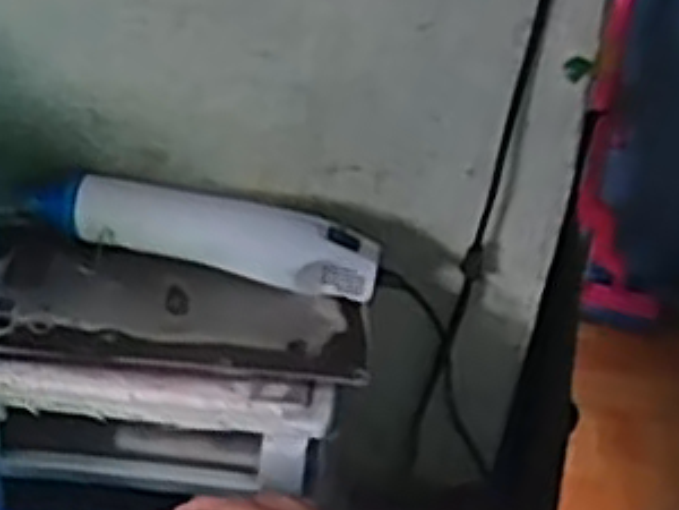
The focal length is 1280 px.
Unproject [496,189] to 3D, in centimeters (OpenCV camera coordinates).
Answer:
(9.9, -4.2, 82.1)

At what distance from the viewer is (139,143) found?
80.0 centimetres

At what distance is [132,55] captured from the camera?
76.1cm

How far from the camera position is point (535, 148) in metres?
0.802

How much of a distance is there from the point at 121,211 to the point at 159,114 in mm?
65

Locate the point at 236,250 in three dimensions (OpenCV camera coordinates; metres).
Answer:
(-0.064, -0.003, 0.795)

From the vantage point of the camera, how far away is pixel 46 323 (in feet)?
2.501

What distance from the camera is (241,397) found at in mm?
734

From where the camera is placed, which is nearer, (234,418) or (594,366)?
(234,418)

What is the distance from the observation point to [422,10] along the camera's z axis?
28.80 inches

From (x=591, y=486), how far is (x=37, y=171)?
1.442 metres

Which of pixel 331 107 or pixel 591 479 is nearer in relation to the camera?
pixel 331 107

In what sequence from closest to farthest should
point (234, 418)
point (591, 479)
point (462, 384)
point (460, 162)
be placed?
1. point (234, 418)
2. point (460, 162)
3. point (462, 384)
4. point (591, 479)

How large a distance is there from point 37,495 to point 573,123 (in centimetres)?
39.8

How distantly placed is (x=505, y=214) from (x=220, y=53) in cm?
21.4

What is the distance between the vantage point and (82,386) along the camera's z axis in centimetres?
73.5

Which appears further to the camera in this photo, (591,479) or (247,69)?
(591,479)

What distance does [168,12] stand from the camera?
74.1 cm

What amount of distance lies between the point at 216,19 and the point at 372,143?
128mm

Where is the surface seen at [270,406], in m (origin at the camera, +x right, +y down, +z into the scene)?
(-0.039, 0.087, 0.732)

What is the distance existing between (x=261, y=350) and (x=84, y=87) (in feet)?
0.641

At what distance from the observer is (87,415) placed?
72.8 cm

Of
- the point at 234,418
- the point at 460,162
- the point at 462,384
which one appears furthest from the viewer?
the point at 462,384
